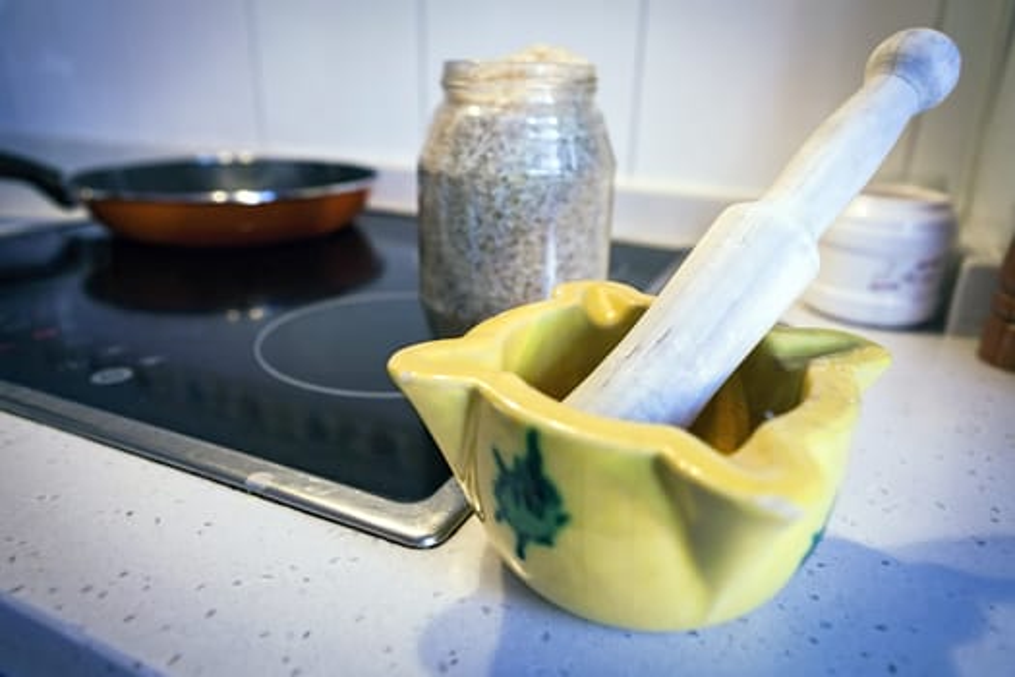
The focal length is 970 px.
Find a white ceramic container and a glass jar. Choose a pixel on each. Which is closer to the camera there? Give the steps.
White ceramic container: at (886, 258), depth ≈ 53.2 cm
Glass jar: at (511, 188), depth ≈ 43.9 cm
Comparison: 43.9 < 53.2
Answer: glass jar
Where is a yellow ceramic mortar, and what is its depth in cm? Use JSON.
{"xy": [640, 476], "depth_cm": 26.4}
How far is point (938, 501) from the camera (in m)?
0.370
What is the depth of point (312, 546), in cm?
33.7
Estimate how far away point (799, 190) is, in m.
0.324
